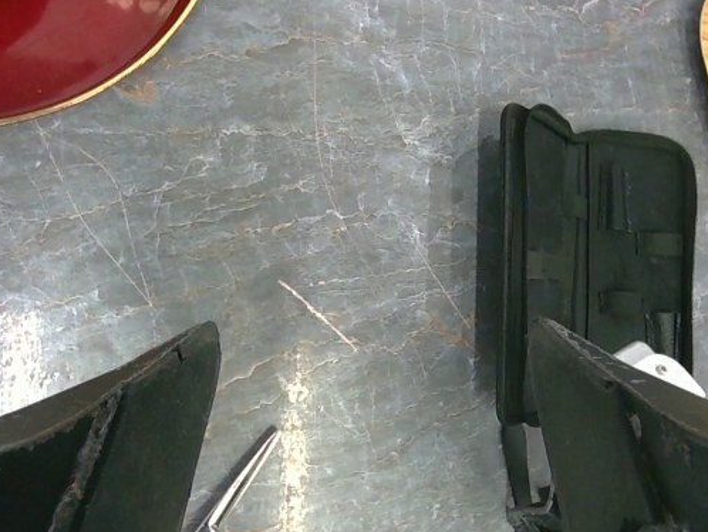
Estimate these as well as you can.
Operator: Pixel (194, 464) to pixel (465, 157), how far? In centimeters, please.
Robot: Roughly 32.3 centimeters.
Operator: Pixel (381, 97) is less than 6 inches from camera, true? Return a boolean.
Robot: false
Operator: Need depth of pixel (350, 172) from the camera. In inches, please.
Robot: Close to 14.5 inches.
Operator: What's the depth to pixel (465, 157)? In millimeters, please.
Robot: It's roughly 403 millimeters from the lens.
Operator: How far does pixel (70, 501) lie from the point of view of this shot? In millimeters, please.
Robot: About 79 millimeters.
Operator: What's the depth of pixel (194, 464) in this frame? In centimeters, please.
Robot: 13.0 centimeters or so.
